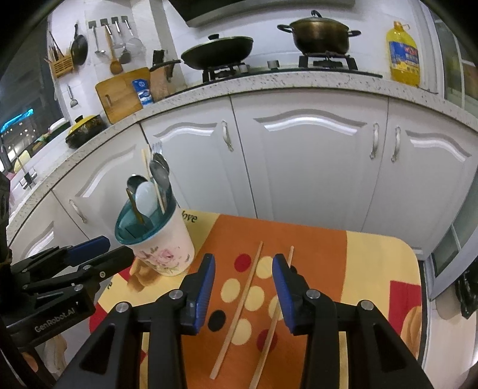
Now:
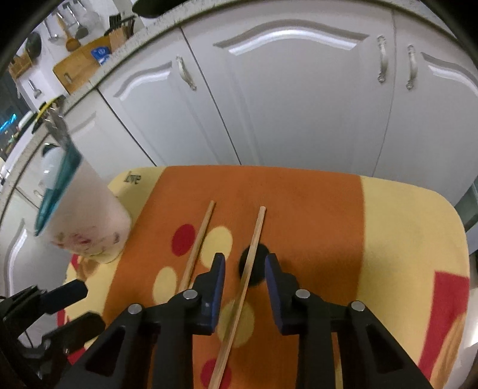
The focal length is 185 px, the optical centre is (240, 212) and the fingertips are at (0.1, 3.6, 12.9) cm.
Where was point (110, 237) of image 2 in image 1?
[184, 257]
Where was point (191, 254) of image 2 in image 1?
[251, 272]
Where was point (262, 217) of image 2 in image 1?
[292, 253]
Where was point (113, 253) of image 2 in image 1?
[181, 269]
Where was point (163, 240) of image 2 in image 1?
[226, 263]
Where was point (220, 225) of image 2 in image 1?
[267, 256]
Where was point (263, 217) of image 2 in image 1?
[292, 252]
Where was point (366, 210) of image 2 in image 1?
[347, 251]
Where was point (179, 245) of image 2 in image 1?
[240, 266]
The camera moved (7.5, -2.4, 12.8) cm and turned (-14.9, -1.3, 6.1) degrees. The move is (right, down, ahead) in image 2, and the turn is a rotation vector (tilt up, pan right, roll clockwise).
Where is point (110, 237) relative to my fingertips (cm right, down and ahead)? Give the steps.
Match in image 1: (184, 257)
Lens distortion: too large to triangulate
Depth ≈ 18.4 cm
Right of the camera ≈ -16.0 cm
Down from the camera ≈ 3.1 cm
Offset = (right, down, depth) - fingertips = (-16.0, 3.1, 18.4) - (0.1, 3.6, 12.9) = (-16.1, -0.5, 5.5) cm
Would closing now pinch that exact spot? no
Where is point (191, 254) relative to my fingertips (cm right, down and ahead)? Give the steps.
Match in image 1: (251, 272)
Lens distortion: small
Corrected for the turn = (251, 272) rotated by (14.9, 1.3, -6.1) degrees = (258, 220)
Parallax in x = 258 - 191 = 67 px
Pixels from centre = 258 - 240 = 18 px
Depth = (focal length · move right - pixels from centre · move ahead) / parallax = (185 · 7.5 - 18 · 12.8) / 67 = (1387.5 - 230.4) / 67 = 1157.1 / 67 = 17.3 cm
Right of the camera ≈ -4.8 cm
Down from the camera ≈ 4.1 cm
Offset = (right, down, depth) - fingertips = (-4.8, 4.1, 17.3) - (0.1, 3.6, 12.9) = (-4.9, 0.5, 4.4) cm
Would closing now pinch that exact spot? no
